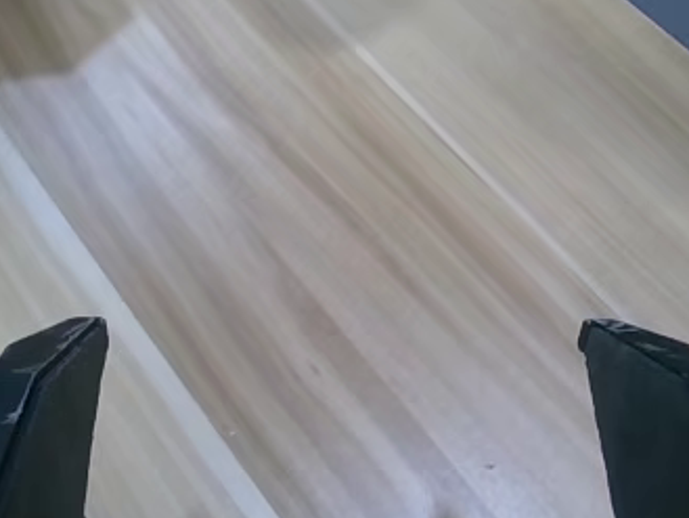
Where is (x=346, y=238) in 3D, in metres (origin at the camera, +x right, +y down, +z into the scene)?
(0.001, -0.008, 0.311)

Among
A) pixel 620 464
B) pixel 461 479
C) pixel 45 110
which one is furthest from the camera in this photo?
pixel 45 110

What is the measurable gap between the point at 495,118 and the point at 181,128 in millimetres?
124

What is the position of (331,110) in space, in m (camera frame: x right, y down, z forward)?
(-0.005, -0.059, 0.335)

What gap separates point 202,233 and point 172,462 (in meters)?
0.09

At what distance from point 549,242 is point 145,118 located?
165mm

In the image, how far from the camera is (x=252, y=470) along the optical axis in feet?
0.90

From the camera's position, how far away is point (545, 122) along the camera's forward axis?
1.076ft

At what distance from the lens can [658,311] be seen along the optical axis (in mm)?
294

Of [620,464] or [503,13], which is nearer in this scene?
[620,464]

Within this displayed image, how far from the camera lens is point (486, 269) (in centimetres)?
30.3

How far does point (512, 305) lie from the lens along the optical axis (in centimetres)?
29.7

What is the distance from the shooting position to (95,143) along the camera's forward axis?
33.2cm

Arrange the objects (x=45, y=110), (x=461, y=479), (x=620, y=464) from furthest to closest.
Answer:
(x=45, y=110) → (x=461, y=479) → (x=620, y=464)

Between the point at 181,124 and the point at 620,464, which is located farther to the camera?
the point at 181,124

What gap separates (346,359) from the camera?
291 millimetres

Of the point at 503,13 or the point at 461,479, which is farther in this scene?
the point at 503,13

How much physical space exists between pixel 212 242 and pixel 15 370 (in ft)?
0.70

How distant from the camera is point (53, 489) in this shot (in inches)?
3.84

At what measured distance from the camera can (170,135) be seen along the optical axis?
0.33 meters

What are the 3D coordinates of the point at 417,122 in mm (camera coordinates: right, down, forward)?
(28, -53, 331)

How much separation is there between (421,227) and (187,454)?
0.386 feet

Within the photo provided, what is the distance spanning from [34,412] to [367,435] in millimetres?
196
